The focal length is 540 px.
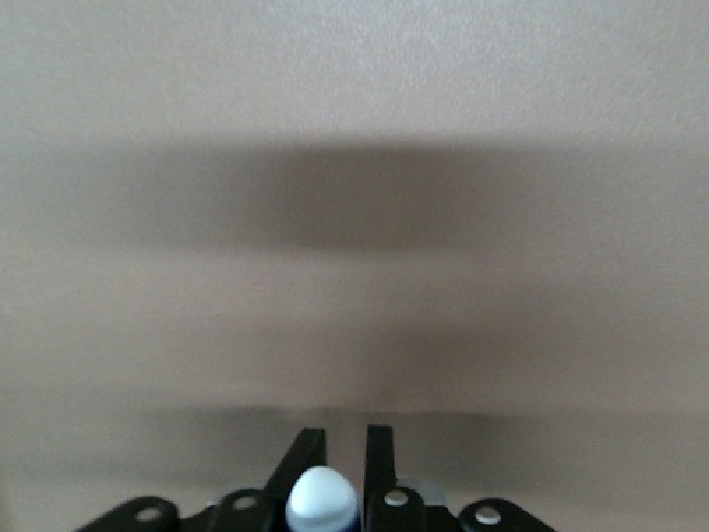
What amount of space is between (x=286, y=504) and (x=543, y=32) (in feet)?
0.41

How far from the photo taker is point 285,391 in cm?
16.1

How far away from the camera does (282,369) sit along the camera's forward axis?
159 millimetres

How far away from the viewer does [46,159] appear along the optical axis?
0.482 ft

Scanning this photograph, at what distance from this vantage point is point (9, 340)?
6.49 inches

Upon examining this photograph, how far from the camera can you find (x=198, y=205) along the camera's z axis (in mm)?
146

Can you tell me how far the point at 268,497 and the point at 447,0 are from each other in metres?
0.12

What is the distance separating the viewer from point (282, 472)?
0.446ft

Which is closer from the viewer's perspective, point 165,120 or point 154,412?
point 165,120

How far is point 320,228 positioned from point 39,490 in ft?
0.43

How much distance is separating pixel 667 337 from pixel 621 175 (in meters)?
0.05

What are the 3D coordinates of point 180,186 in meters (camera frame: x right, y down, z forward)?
(-0.046, -0.021, 0.145)

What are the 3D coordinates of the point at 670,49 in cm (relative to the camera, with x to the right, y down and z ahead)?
(7.5, -5.1, 12.3)

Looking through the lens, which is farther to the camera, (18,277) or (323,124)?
(18,277)

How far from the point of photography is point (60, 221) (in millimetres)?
152

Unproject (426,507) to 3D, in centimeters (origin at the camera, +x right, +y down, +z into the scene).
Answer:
(1.7, 5.5, 12.4)

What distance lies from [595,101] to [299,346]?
0.333 feet

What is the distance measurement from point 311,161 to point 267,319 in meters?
0.05

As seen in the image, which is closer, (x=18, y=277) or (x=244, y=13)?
(x=244, y=13)

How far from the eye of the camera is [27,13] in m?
0.14

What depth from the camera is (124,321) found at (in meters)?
0.16
